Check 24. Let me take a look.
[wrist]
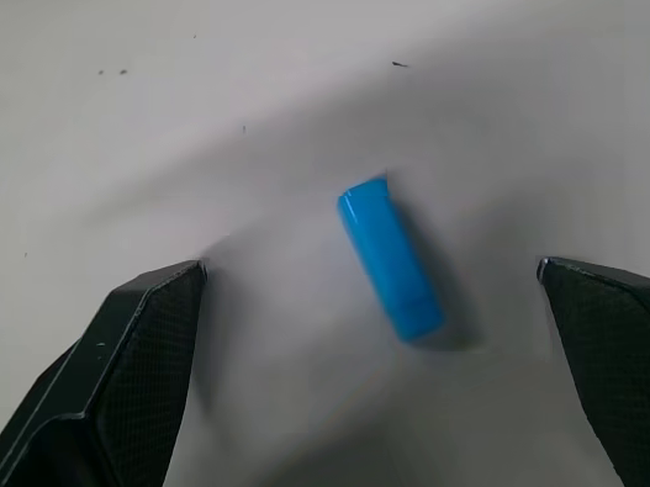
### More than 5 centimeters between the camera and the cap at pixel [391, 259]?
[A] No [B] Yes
[B] Yes

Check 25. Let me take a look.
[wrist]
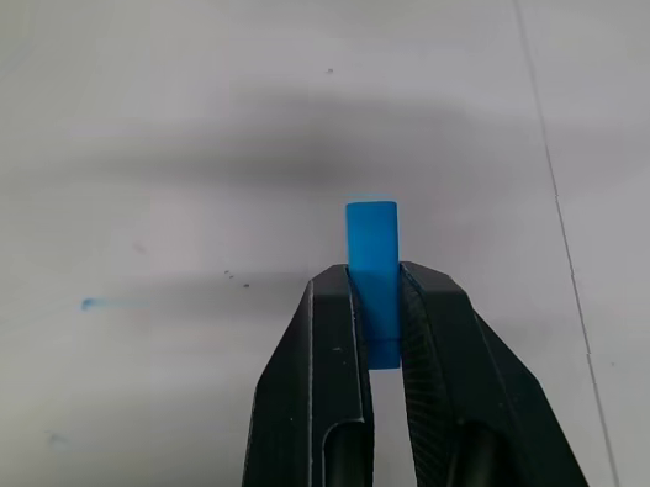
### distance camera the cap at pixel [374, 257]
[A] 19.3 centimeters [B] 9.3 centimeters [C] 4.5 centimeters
[B] 9.3 centimeters

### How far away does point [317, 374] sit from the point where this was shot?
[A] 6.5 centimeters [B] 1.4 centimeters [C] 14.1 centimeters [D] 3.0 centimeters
[A] 6.5 centimeters

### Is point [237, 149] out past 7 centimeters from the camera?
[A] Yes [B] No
[A] Yes

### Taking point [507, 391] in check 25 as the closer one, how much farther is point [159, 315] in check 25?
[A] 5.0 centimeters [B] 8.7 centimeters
[B] 8.7 centimeters

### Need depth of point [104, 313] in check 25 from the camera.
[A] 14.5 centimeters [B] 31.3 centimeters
[A] 14.5 centimeters

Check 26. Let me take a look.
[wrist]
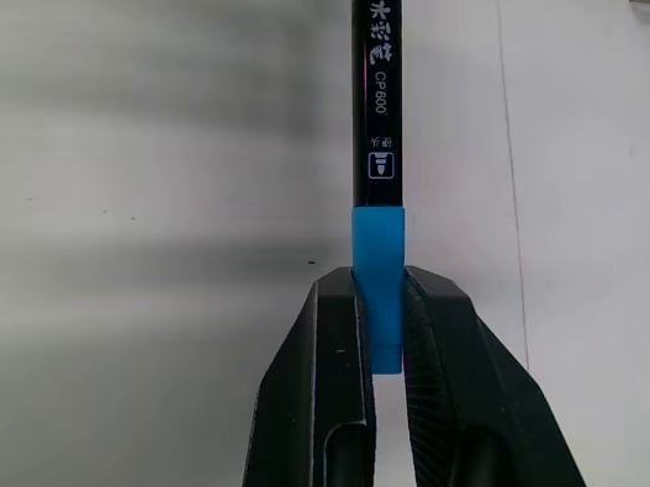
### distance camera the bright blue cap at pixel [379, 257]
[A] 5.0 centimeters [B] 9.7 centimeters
[B] 9.7 centimeters

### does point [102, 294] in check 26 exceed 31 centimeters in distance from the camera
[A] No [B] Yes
[A] No

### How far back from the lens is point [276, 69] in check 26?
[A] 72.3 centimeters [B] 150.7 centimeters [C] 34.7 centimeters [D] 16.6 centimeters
[D] 16.6 centimeters

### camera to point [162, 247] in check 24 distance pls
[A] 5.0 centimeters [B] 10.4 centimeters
[B] 10.4 centimeters

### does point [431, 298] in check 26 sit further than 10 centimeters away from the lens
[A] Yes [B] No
[B] No

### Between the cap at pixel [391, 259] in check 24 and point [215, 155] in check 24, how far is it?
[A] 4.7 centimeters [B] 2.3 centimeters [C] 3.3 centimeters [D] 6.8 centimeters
[A] 4.7 centimeters

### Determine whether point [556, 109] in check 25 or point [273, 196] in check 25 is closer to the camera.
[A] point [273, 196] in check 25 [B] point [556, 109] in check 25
[A] point [273, 196] in check 25

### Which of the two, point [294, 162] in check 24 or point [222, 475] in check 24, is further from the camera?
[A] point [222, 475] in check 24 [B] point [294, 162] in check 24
[B] point [294, 162] in check 24

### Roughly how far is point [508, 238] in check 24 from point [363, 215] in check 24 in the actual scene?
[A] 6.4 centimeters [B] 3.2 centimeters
[B] 3.2 centimeters

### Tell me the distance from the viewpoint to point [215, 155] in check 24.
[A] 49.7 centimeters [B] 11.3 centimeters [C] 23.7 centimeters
[B] 11.3 centimeters

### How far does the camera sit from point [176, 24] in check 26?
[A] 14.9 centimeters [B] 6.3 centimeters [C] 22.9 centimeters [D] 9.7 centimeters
[A] 14.9 centimeters

